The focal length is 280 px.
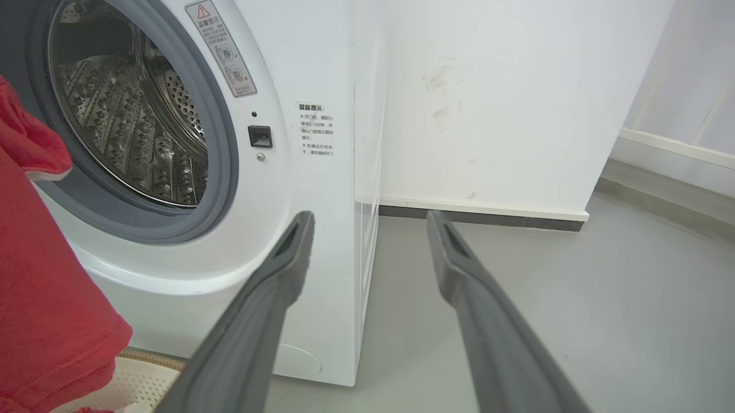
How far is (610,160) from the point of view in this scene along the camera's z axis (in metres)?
1.300

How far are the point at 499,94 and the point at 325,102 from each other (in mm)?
688

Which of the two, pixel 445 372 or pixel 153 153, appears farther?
pixel 153 153

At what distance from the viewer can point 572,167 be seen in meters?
0.839

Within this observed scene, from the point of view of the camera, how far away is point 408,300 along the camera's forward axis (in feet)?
2.338

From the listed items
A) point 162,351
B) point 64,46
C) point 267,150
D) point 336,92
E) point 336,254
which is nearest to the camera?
point 336,92

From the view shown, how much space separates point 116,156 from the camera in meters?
0.557

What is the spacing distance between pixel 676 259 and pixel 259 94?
1213 millimetres

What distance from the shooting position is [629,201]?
3.642ft

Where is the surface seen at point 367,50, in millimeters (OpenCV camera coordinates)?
(1, -158, 292)

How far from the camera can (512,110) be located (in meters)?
0.785

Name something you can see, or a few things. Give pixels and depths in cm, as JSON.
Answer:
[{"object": "dark skirting", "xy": [488, 217], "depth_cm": 95.8}]

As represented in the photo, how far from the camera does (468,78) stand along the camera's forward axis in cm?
76.1

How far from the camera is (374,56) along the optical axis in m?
0.381

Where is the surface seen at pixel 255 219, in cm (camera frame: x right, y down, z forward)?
(-13.8, 2.0, 35.5)

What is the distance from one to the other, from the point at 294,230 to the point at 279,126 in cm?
21.1

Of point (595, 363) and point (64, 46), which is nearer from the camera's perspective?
point (64, 46)

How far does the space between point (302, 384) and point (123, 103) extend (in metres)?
0.682
